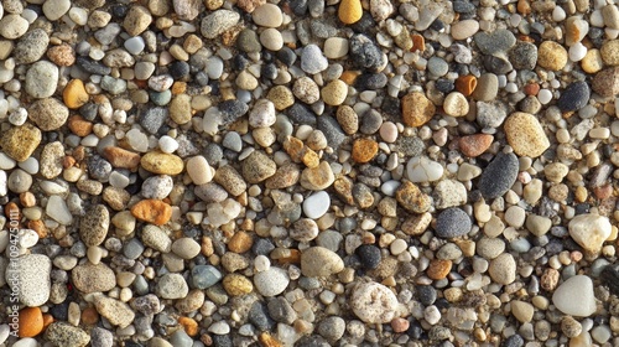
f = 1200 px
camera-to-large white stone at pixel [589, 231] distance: 58.7 cm
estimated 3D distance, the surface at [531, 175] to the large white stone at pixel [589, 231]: 3.9 cm
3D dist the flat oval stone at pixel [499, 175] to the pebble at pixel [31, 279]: 22.9 cm
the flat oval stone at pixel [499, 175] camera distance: 58.5 cm
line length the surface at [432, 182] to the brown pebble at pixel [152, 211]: 13.6 cm
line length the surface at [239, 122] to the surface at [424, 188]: 9.6 cm
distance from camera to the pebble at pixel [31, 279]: 56.3 cm
